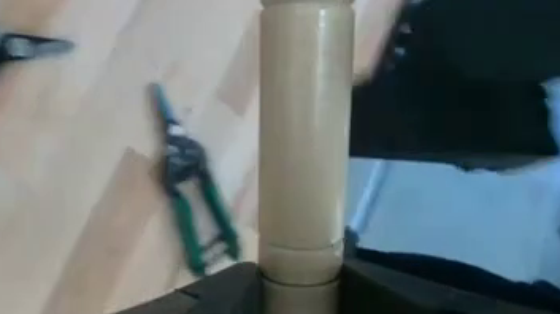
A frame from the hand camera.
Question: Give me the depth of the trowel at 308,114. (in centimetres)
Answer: 9.0 cm

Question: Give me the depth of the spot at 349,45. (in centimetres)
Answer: 9.2 cm

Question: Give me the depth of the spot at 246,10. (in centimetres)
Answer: 43.4 cm

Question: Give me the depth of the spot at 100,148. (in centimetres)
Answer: 34.3 cm

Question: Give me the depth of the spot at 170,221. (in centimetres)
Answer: 39.8 cm

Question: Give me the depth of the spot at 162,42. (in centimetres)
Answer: 37.3 cm

